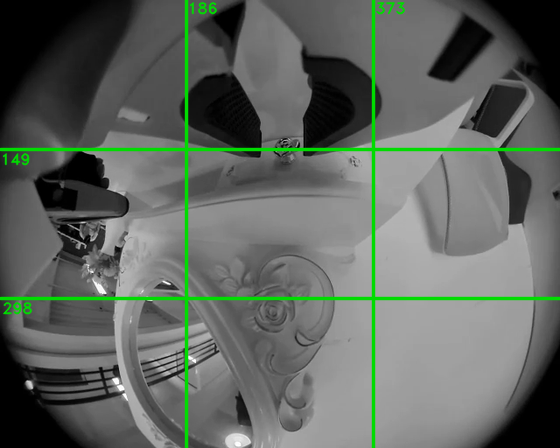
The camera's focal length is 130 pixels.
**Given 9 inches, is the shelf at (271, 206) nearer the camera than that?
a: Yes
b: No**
a

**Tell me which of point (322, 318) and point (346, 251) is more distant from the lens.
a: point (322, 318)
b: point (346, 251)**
b

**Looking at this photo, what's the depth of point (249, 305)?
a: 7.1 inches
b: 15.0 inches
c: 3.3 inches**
a

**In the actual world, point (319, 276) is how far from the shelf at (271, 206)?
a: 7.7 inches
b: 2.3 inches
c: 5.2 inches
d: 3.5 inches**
c

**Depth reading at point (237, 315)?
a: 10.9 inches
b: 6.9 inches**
b

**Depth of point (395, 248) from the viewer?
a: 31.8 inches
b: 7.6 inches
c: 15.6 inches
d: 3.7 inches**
b

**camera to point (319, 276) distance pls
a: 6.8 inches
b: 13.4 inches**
a

